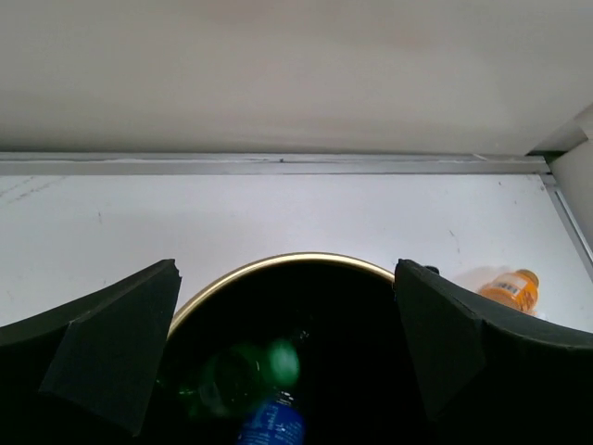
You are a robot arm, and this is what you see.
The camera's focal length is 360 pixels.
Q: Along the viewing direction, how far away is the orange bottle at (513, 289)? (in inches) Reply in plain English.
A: From the lens, the orange bottle at (513, 289) is about 20.0 inches away.
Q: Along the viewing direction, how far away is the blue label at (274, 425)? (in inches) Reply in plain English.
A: From the lens, the blue label at (274, 425) is about 12.7 inches away.
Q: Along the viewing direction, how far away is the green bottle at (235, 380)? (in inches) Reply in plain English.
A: From the lens, the green bottle at (235, 380) is about 13.3 inches away.
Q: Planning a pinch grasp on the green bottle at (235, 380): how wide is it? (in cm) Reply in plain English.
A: For the green bottle at (235, 380), the width is 6.1 centimeters.
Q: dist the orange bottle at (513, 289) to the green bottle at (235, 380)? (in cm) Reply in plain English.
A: The straight-line distance between the orange bottle at (513, 289) and the green bottle at (235, 380) is 40.3 centimeters.
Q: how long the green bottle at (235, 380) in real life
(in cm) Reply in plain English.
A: The estimate for the length of the green bottle at (235, 380) is 11.6 centimeters.
